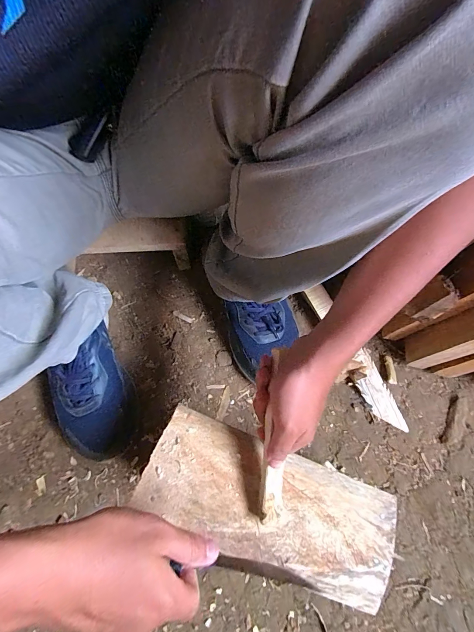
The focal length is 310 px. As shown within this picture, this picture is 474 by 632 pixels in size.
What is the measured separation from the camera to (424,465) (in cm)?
47.5

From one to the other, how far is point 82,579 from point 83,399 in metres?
0.274

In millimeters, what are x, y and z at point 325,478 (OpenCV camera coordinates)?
(99, 182, 353)

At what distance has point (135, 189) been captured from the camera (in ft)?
1.197

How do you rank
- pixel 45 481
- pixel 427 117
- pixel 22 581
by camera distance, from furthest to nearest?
pixel 45 481 → pixel 22 581 → pixel 427 117

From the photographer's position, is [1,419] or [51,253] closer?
[51,253]

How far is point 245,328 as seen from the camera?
0.484 meters

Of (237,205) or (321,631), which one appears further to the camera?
(321,631)

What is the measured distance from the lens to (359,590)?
31.9 centimetres

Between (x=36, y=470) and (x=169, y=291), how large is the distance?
338 mm

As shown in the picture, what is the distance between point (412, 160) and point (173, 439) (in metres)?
0.336

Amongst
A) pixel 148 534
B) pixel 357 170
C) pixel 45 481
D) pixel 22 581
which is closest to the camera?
pixel 357 170

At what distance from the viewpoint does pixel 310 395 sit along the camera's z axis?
0.277m

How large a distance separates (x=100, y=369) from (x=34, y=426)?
15.7cm

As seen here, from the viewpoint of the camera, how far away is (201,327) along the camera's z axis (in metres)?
0.545

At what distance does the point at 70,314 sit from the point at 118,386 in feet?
0.535

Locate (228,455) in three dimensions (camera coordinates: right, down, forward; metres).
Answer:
(-0.010, 0.156, 0.353)

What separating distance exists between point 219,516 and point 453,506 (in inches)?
14.06

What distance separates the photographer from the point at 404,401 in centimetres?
50.8

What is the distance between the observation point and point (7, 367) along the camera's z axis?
0.284 meters

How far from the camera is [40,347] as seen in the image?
0.327 m

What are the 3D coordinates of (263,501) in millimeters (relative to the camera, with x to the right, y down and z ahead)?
(27, 187, 318)
